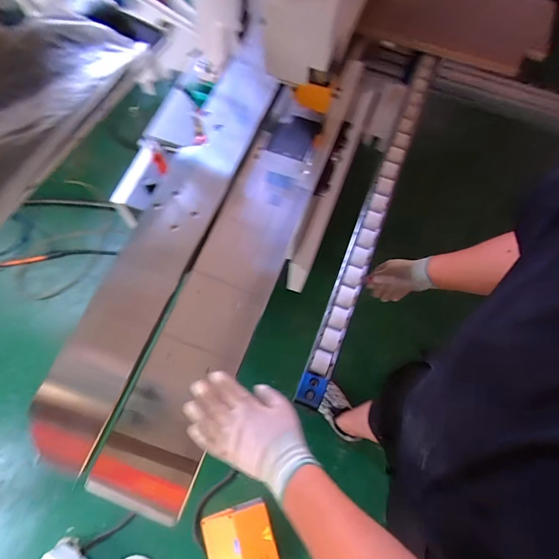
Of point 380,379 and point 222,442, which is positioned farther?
point 380,379

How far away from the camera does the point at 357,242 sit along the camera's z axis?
650mm

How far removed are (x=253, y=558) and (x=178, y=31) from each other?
2036 millimetres

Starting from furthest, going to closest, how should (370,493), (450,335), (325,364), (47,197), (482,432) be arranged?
(47,197), (450,335), (370,493), (325,364), (482,432)

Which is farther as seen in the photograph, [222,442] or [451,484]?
[222,442]

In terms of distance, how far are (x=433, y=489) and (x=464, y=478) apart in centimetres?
5.6

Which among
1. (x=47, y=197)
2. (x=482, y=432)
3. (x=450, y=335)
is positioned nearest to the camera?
(x=482, y=432)

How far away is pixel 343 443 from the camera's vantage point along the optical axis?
4.489 feet

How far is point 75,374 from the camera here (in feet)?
7.888

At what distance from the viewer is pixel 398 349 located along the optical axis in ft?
5.184

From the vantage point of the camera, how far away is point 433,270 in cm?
65.7

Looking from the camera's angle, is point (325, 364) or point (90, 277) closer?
point (325, 364)

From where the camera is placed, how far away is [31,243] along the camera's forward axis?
1624mm

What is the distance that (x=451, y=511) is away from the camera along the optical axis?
1.167 ft

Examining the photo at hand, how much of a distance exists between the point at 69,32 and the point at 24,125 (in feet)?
0.573

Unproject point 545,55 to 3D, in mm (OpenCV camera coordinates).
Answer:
(578, -488, 814)

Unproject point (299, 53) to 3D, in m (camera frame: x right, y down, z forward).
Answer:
(0.043, -0.490, 0.812)

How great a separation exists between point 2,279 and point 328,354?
1.504 m

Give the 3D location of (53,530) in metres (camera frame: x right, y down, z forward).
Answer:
(-0.780, 0.866, 1.292)

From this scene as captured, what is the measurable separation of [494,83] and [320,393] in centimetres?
83.4

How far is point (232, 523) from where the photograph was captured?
117.2cm

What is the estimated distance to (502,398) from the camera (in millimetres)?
330

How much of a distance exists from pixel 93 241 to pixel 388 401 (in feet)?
4.650
